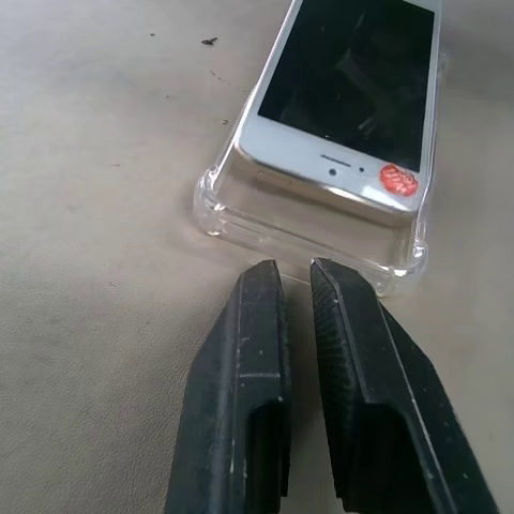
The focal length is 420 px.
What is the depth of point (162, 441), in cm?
8.3
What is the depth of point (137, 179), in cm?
11.5
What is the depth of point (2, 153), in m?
0.11
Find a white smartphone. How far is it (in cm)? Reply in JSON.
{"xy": [338, 118], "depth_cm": 12.1}
